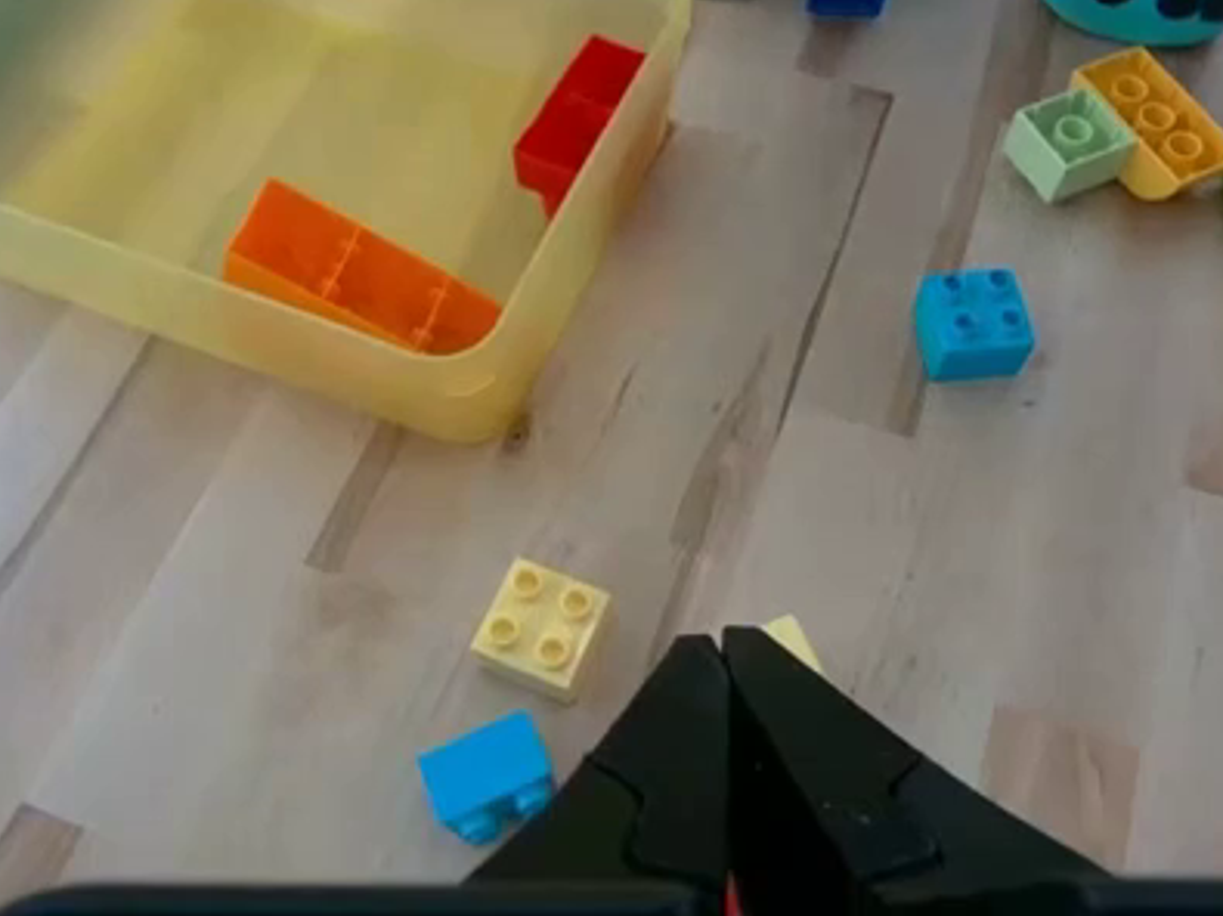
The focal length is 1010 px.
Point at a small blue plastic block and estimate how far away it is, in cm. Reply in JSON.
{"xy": [484, 775], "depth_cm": 26.4}
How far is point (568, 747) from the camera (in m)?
0.299
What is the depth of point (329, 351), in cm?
30.8
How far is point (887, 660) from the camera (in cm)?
30.9
